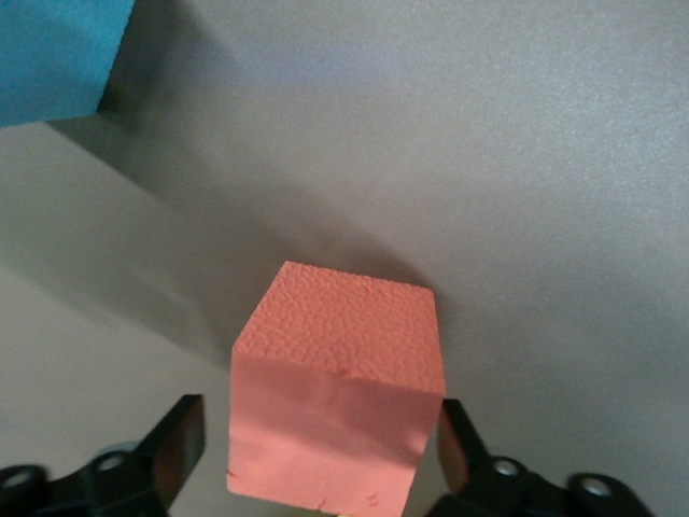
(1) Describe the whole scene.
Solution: A salmon-pink block with a textured face sits between two black gripper fingers at the bottom of the view. Part of a blue block shows in the top-left corner. The surface around them is plain and grey, with soft shadows across it.
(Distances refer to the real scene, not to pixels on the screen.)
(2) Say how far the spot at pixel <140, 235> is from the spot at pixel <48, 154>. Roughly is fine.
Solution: 4cm
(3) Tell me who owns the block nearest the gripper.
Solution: Can't tell from the photo.
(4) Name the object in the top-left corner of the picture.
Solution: It is a blue block, only partly in view.
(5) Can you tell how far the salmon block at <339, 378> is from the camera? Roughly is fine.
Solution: 11cm
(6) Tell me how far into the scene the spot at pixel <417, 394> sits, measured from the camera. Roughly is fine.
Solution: 11cm
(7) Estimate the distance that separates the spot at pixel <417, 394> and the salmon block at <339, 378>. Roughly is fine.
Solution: 2cm
